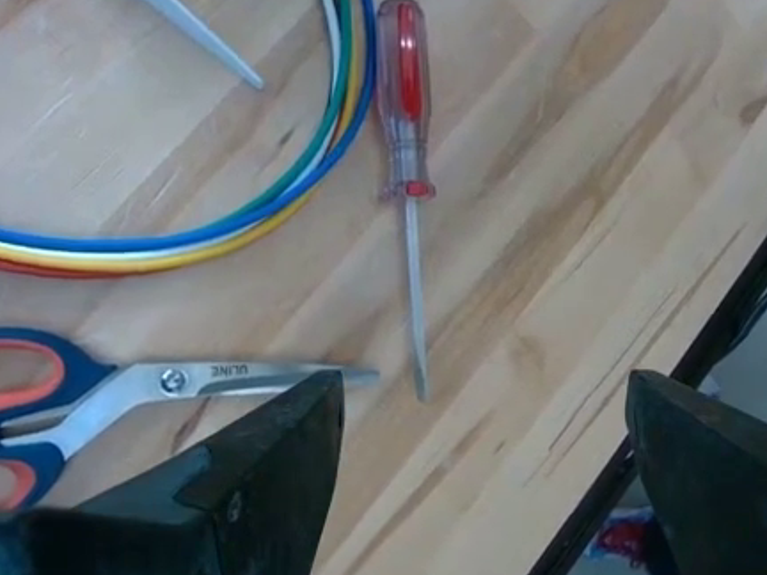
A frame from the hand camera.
Looking at this frame, should the TCP go left to align with the scissors at (x=38, y=391)?
A. Yes
B. No
A. Yes

